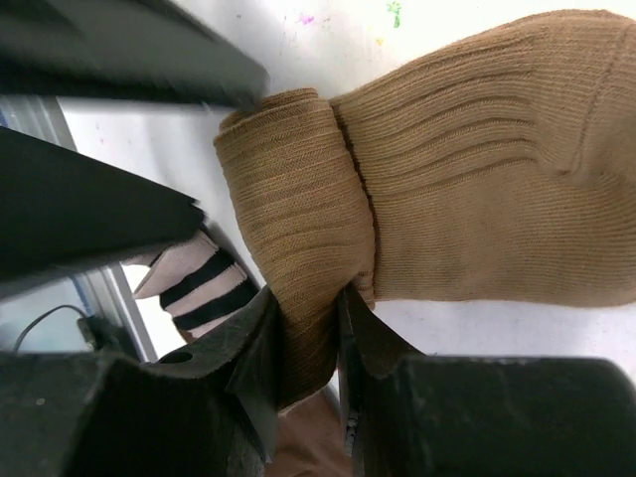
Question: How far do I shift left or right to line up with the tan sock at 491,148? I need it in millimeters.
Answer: right by 48 millimeters

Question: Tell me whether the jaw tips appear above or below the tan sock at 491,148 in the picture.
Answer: below

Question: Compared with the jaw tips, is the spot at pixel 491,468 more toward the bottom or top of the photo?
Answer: bottom

